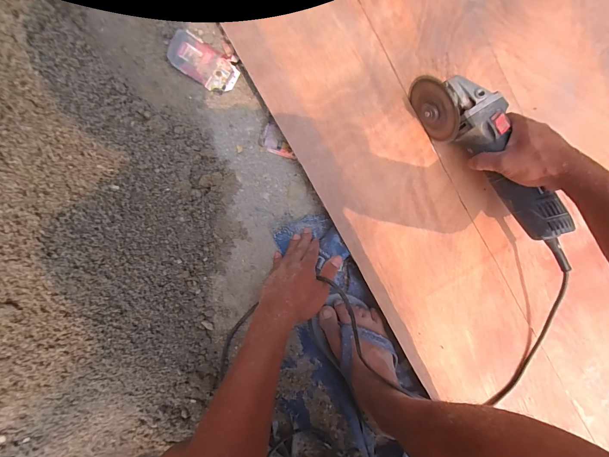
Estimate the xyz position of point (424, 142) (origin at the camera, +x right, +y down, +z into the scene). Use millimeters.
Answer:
(193, -137, 466)

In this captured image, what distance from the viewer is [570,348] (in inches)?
19.43

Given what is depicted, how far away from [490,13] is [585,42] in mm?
158

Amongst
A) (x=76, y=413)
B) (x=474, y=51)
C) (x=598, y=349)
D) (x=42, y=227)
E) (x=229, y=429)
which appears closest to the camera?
(x=229, y=429)

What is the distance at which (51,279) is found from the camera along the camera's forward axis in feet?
1.12

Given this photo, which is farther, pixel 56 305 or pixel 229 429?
pixel 56 305

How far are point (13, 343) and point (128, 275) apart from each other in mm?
127

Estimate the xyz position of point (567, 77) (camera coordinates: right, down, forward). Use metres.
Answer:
(0.416, -0.239, 0.460)

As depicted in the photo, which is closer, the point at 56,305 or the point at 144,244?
the point at 56,305

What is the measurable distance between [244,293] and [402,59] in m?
0.44

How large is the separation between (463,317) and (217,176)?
464mm

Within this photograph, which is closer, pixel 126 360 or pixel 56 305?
pixel 56 305

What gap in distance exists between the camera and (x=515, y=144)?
0.38m

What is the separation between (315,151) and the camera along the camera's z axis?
1.488 ft

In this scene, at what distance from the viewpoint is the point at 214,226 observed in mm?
477

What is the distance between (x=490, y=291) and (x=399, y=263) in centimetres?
16.0

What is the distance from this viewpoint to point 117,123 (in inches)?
16.13

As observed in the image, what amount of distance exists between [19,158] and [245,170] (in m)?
0.27

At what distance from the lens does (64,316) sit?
1.140ft

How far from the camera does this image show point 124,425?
1.412 ft

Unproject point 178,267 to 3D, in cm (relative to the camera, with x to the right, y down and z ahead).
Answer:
(-19.2, 5.9, 44.4)

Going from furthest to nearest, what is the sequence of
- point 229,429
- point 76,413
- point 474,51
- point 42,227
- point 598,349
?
point 598,349, point 474,51, point 76,413, point 42,227, point 229,429

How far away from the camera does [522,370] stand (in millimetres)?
486
